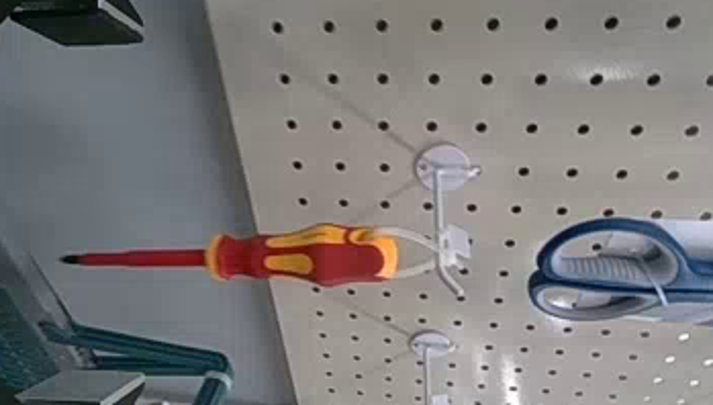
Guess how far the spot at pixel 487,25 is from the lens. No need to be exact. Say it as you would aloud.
nine inches
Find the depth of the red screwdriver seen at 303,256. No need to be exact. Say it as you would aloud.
nine inches
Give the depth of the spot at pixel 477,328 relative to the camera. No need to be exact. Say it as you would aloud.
fourteen inches
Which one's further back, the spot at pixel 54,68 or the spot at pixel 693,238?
the spot at pixel 54,68
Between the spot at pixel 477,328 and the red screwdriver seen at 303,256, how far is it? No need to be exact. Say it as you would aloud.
eight inches
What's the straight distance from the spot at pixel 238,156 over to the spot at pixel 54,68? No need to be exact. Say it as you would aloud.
five inches
